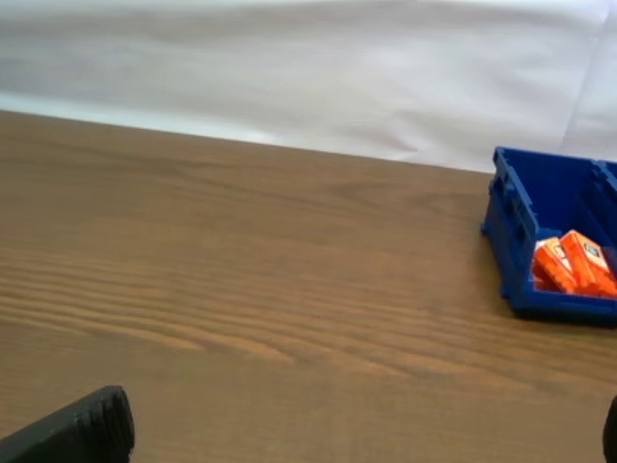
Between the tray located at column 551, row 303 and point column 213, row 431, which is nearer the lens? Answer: Point column 213, row 431.
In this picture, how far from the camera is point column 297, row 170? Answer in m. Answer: 0.572 metres.
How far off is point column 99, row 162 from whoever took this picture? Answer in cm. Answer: 56.1 centimetres.
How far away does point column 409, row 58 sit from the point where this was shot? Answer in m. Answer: 0.539 metres.
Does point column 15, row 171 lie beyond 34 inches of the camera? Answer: No.
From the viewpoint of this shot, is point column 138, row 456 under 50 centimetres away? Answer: Yes.
